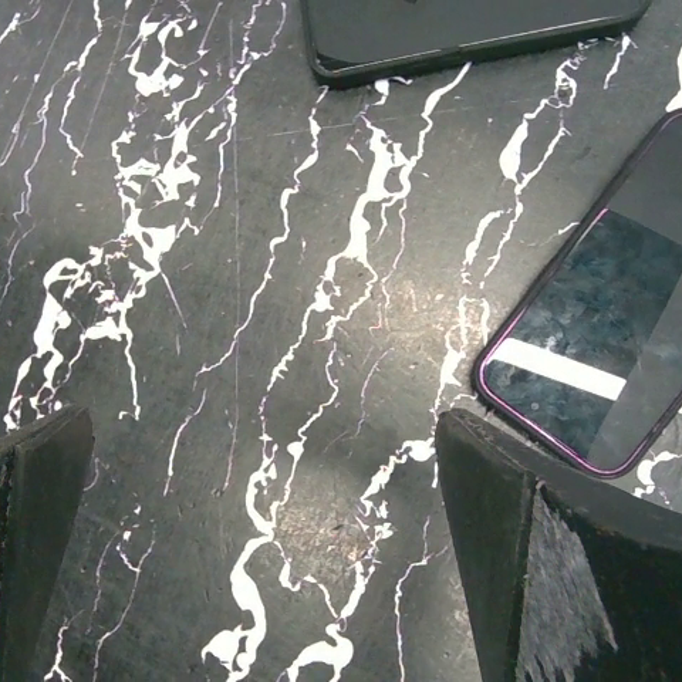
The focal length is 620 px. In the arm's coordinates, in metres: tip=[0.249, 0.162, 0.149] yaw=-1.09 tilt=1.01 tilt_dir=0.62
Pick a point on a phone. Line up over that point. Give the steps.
Phone: at (661, 276)
Where the gripper would land: (336, 420)
Gap right in the image ~ 0.136 m
Gap up in the image ~ 0.056 m
Image right, in the arm's axes = (cos(yaw), sin(yaw)) = (cos(-1.09), sin(-1.09)) = (0.462, -0.887)
Image up, in the arm's axes = (-sin(yaw), cos(yaw)) = (0.887, 0.462)
Move = gap right * image right + gap up * image up = 0.136 * (0.462, -0.887) + 0.056 * (0.887, 0.462) = (0.113, -0.095) m
Goal = tip + move = (0.249, 0.162) + (0.113, -0.095) = (0.362, 0.067) m
Distance to move = sqrt(0.113**2 + (-0.095)**2) = 0.148 m
Lined up before the move (within 0.02 m)? 0.148 >= 0.02, so no
